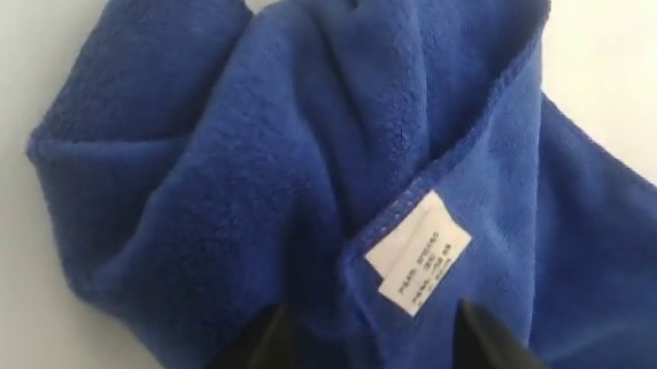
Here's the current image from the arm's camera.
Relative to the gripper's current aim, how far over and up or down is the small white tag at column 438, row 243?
0.018 meters right and 0.007 meters up
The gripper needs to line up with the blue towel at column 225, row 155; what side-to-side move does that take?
0.033 meters left
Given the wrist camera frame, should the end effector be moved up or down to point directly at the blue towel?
Up
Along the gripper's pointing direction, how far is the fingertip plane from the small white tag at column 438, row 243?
0.035 meters
